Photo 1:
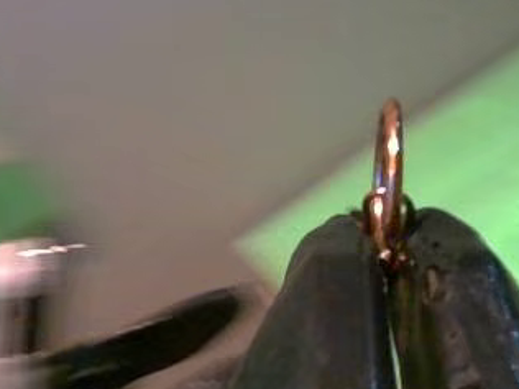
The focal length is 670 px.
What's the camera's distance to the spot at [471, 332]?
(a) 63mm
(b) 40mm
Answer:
a
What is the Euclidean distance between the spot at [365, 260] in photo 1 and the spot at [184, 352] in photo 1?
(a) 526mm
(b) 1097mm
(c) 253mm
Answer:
c
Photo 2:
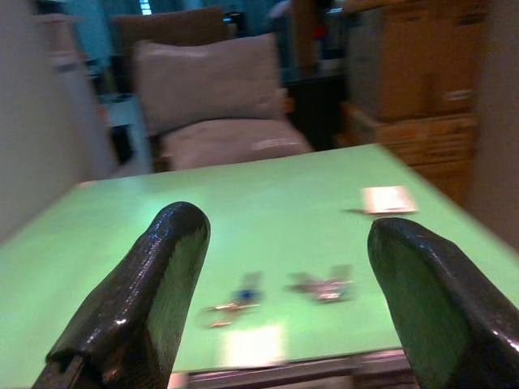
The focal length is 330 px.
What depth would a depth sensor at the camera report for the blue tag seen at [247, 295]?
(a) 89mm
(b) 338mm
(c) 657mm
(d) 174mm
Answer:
b
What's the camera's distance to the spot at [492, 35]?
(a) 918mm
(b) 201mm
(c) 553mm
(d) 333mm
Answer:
a
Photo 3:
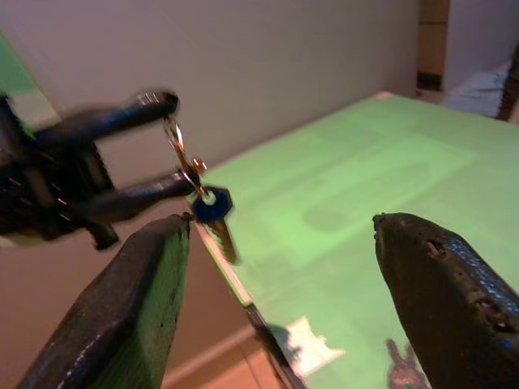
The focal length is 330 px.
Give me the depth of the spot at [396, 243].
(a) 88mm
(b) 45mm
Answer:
a
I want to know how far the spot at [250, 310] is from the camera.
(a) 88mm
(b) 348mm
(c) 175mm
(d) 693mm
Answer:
b
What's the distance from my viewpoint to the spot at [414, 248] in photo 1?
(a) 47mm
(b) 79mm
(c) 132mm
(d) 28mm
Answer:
b
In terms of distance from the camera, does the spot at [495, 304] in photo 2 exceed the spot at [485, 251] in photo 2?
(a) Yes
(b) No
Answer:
b
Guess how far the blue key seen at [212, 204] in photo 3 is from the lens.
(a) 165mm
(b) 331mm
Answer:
a
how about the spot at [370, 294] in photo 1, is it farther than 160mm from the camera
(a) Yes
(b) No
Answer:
b
